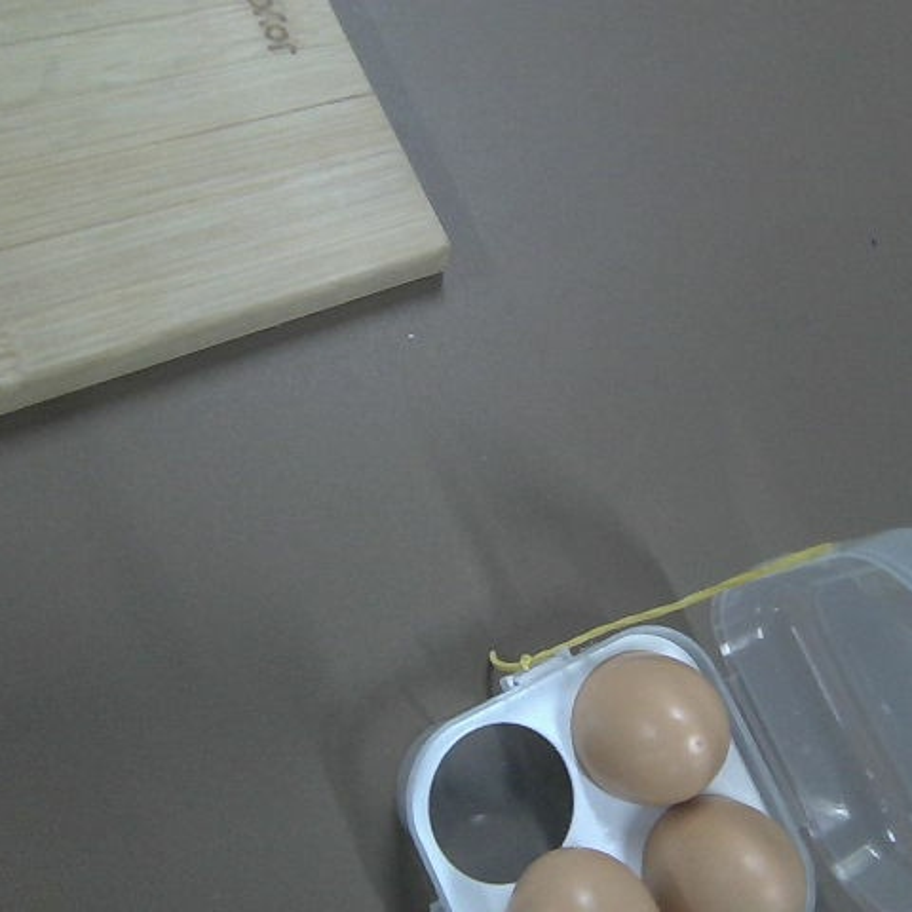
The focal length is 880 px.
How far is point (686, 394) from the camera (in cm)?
33.6
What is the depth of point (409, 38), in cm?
34.3
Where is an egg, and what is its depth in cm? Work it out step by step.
Pixel: (648, 721)
Opposite edges: (574, 704), (725, 754)
Size in pixels = √((725 - 574)² + (754 - 704)²) = 159 px
Real size ≈ 4.4 cm
Distance = focal length × real size / size in pixels = 880 × 4.4 / 159 = 24.4 cm
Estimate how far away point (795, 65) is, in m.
0.40
